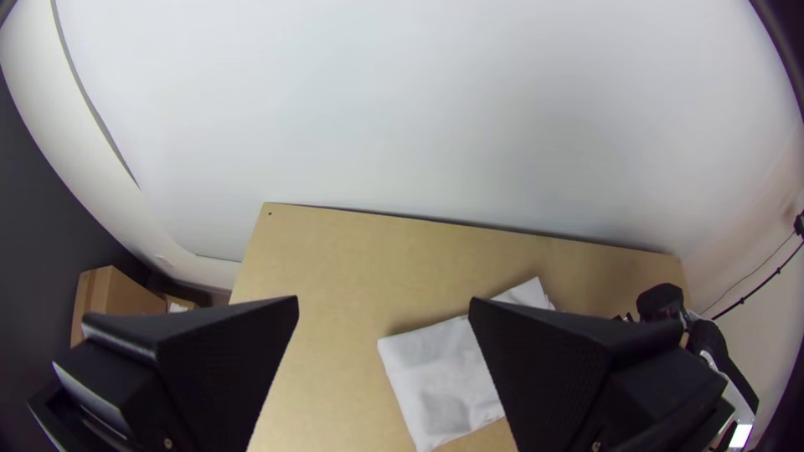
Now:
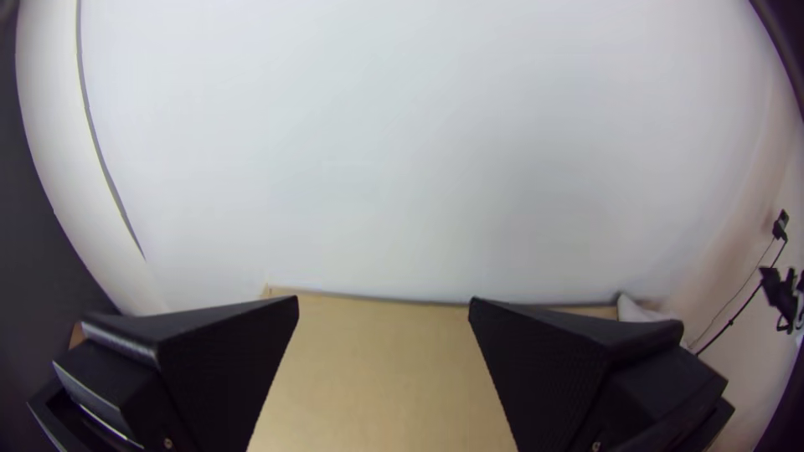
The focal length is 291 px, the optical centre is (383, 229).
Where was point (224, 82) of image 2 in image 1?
out of view
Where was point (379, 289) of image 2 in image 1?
[390, 203]
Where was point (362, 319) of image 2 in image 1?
[370, 238]
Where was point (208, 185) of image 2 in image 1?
[193, 96]
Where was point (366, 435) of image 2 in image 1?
[369, 375]
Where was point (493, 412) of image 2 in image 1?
hidden
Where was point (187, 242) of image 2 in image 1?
[177, 163]
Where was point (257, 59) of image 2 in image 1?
out of view
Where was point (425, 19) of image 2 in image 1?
out of view
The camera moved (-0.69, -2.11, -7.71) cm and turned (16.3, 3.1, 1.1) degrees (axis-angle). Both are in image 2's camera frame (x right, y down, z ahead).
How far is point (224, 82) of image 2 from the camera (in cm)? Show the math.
In image 1: out of view, so can't triangulate
Depth by eye ≈ 34.1 cm
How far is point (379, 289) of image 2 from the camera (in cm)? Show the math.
In image 1: (390, 203)
Lens distortion: small
Without the rotation = (390, 203) rotated by (-16.3, -3.1, -1.1) degrees = (374, 287)
Parallax in x = 374 - 379 = -5 px, too small to triangulate
Depth by eye ≈ 62.1 cm
